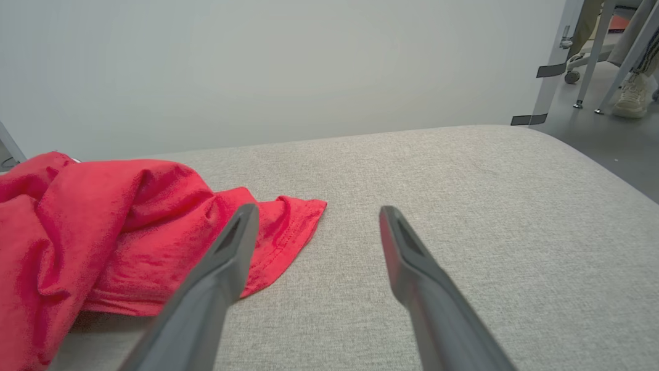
Need to know if the spot at pixel column 53, row 365 is further from the camera than the spot at pixel column 309, row 88. Answer: No
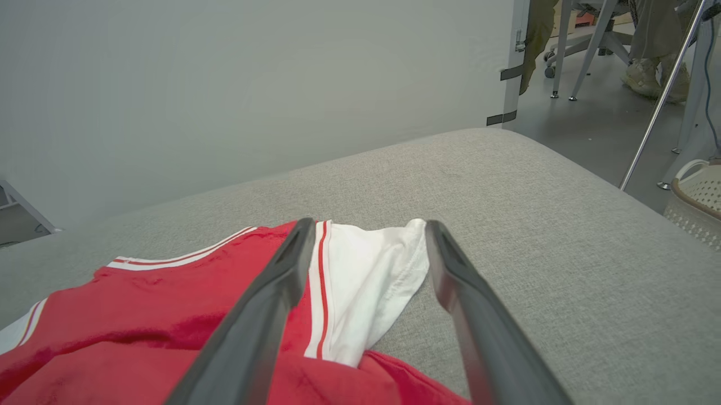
Need to know if the spot at pixel column 488, row 22 is further from the camera than the spot at pixel column 412, row 322. Answer: Yes
